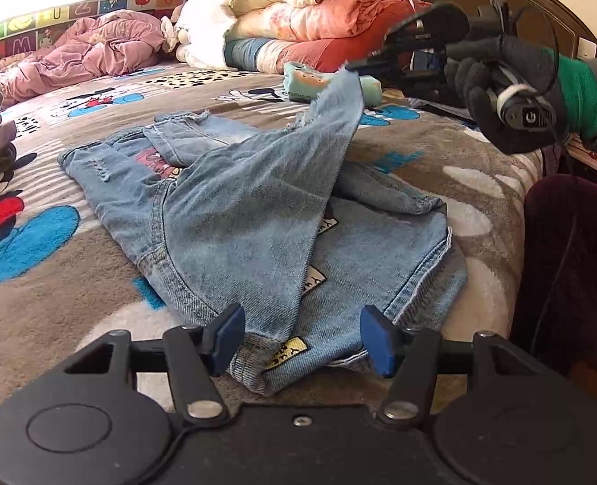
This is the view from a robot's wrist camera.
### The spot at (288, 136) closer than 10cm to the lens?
No.

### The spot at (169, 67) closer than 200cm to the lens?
Yes.

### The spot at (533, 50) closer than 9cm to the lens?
No.

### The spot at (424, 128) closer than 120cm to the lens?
Yes.

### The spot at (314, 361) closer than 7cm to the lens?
No.

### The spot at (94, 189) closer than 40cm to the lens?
Yes.

